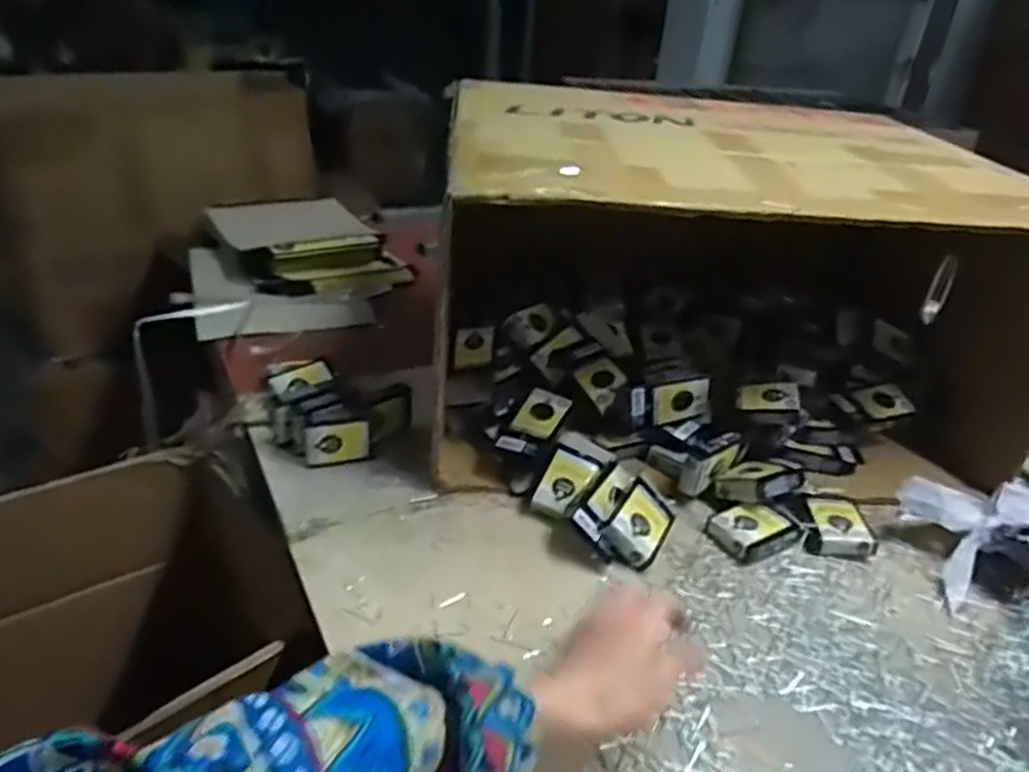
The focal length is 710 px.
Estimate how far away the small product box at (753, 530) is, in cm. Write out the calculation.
Edge pixels: (705, 531), (803, 531)
Real size ≈ 9.5 cm
Apparent size = 803 - 705 = 98 px
Distance = focal length · real size / apparent size = 710 · 9.5 / 98 = 68.8 cm
